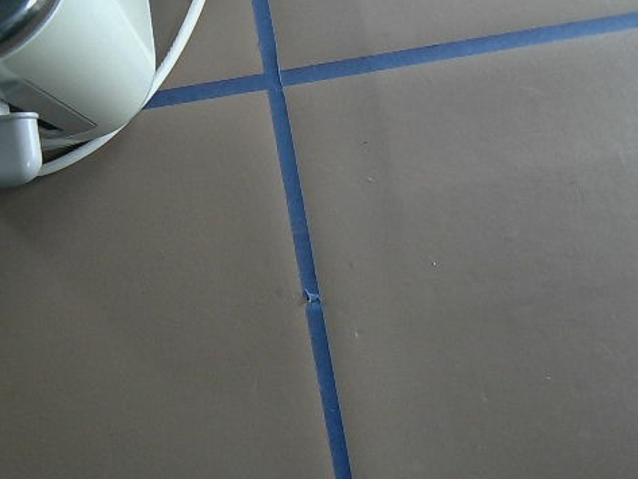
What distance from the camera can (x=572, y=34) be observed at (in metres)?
0.393

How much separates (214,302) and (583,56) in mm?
273

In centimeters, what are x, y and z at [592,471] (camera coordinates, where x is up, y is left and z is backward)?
(-14.2, -16.7, -39.5)

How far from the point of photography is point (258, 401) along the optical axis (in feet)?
1.244

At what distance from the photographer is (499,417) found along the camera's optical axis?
391 millimetres

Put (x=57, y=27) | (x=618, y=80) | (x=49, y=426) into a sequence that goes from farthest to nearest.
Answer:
1. (x=618, y=80)
2. (x=49, y=426)
3. (x=57, y=27)

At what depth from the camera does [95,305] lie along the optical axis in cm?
37.1

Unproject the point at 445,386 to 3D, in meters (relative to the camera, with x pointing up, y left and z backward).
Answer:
(-0.089, -0.076, -0.388)

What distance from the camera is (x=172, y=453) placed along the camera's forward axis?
1.231 feet

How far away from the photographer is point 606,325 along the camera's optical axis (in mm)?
396

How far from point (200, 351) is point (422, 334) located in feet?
0.440

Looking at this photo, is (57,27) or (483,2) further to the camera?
(483,2)

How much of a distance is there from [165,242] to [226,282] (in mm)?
43

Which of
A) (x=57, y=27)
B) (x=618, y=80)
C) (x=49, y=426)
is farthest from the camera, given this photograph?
(x=618, y=80)

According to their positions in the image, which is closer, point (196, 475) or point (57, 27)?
point (57, 27)

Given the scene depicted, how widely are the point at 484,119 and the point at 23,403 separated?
32.5 cm

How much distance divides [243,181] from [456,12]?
0.548 feet

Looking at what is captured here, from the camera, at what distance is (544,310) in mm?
393

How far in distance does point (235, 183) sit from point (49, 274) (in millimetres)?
123

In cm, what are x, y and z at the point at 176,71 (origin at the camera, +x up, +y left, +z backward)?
(10.2, 8.6, -37.4)

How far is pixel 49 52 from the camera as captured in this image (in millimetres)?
219

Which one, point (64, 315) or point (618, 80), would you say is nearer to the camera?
point (64, 315)

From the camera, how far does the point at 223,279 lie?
37.7 centimetres
